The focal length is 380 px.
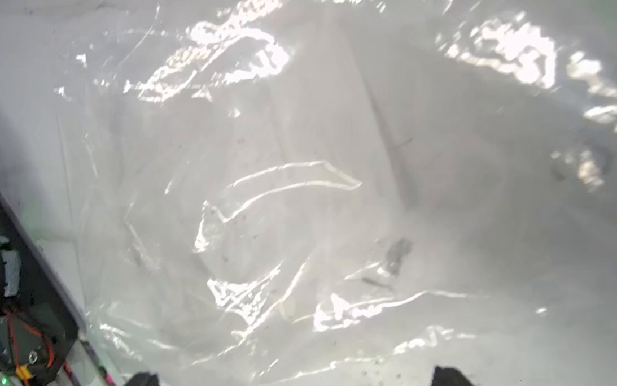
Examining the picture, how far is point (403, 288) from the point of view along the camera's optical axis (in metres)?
0.192

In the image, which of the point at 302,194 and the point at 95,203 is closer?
the point at 302,194

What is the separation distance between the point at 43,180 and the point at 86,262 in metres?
0.087

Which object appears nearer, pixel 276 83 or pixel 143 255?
pixel 276 83

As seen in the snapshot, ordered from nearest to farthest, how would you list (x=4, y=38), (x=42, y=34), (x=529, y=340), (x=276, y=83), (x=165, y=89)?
(x=529, y=340) < (x=276, y=83) < (x=165, y=89) < (x=42, y=34) < (x=4, y=38)

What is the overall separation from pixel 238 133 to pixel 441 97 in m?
0.119

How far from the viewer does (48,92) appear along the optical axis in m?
0.317

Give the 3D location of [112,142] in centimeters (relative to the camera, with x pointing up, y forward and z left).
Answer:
(3.7, 28.1, 15.0)

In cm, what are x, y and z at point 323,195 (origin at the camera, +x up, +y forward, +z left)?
(-0.1, 21.0, -0.7)

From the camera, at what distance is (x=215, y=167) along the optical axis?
241 mm

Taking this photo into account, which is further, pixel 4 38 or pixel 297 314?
pixel 4 38

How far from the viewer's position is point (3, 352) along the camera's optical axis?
332 mm

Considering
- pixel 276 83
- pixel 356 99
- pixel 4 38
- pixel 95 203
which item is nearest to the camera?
pixel 356 99

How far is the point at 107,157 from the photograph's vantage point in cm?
28.2

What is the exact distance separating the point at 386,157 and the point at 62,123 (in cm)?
27.3

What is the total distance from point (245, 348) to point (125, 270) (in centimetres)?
11.0

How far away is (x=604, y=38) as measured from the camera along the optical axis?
16.0cm

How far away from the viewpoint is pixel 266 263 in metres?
0.224

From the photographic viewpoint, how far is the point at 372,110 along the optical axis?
19.9 centimetres

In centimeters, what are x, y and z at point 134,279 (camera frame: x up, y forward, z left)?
(-5.7, 26.8, 12.5)

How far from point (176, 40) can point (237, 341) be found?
0.626 feet

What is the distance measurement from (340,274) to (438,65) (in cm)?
11.1

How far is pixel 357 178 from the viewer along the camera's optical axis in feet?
0.663
